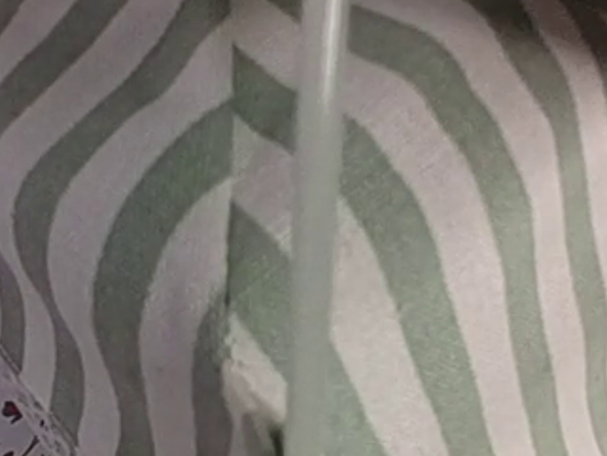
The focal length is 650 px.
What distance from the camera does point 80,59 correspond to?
9.0cm

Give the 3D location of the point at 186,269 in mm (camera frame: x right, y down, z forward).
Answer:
(-14, 5, 76)

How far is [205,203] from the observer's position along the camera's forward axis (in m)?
0.077

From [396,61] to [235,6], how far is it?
0.077 feet

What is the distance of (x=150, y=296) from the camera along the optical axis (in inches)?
3.09

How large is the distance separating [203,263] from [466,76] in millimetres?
44

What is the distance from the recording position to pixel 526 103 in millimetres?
90

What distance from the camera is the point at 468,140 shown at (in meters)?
0.086

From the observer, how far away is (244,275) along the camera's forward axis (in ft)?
0.240

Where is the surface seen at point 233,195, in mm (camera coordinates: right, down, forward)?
(-8, -4, 76)

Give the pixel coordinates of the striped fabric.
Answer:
(486, 216)

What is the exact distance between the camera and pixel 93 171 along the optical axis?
0.085 metres

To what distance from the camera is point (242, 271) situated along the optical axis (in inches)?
2.89

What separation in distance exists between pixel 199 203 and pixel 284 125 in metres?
0.014

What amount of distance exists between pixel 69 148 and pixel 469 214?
0.186 feet

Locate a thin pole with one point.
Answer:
[316,197]
